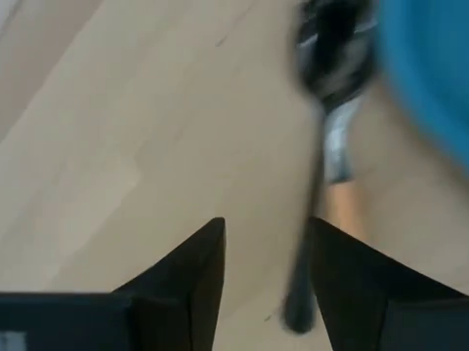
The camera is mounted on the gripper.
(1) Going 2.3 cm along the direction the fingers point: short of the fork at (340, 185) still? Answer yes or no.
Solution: Yes
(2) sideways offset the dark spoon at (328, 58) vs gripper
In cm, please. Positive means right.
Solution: +3.5
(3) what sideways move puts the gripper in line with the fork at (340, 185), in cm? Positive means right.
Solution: +4.4
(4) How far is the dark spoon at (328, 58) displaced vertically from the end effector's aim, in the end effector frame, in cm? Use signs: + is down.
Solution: -5.8
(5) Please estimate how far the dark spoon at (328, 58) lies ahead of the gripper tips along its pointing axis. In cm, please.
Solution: 6.5
